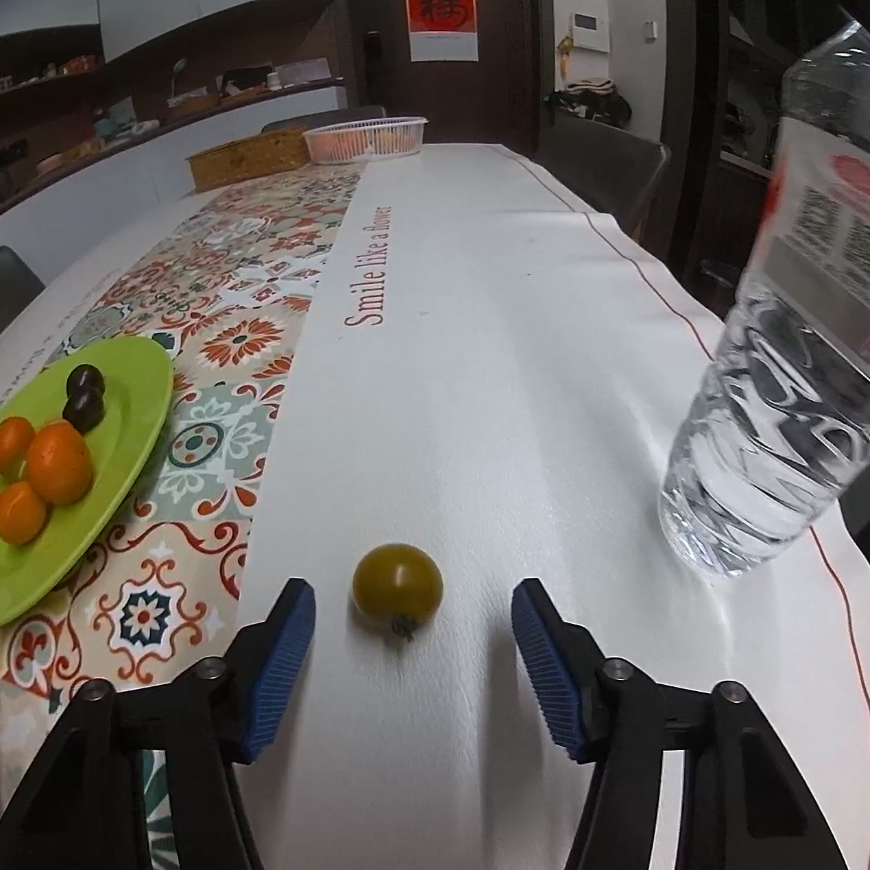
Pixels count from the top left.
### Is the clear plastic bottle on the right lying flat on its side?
No, it's standing up.

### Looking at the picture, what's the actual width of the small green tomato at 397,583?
roughly 2.7 cm

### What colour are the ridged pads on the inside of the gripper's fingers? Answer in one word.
Blue

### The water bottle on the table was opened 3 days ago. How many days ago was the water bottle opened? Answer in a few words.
3 days ago

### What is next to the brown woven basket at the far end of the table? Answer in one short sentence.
A white plastic basket is next to it.

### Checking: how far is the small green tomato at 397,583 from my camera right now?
roughly 11.8 cm

